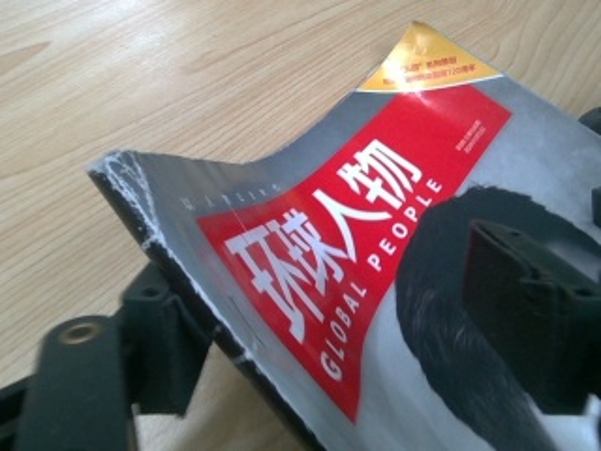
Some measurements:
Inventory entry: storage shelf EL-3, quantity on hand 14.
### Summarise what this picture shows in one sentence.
A worn Global People magazine with a curled edge is seen at an angle above a light wood-grain surface, with dark gripper parts at the left and right edges.

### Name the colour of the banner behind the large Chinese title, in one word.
Red

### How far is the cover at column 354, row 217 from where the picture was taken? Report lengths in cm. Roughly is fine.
16 cm.

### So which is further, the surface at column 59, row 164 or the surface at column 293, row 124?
The surface at column 293, row 124.

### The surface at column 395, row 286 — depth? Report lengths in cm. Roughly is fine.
14 cm.

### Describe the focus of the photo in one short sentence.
The printed title is fairly sharp, while the dark parts at the lower left and right edges are blurry.

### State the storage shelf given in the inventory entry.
Shelf EL-3

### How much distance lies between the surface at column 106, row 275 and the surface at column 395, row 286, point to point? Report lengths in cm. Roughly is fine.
10 cm.

